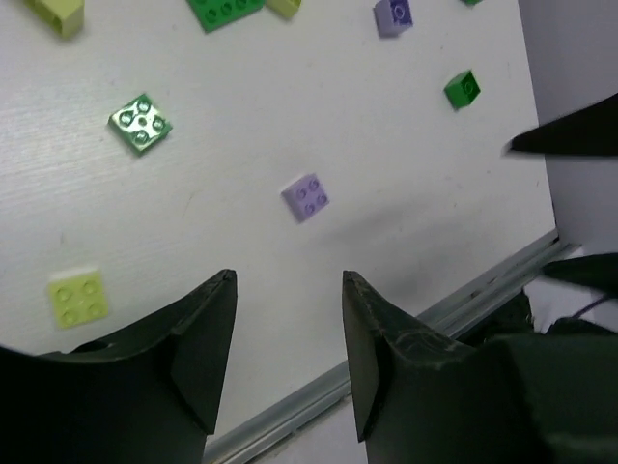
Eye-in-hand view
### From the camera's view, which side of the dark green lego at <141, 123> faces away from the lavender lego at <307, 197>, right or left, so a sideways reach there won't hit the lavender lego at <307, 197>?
Left.

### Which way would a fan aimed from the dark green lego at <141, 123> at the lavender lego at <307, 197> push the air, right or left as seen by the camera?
Right.

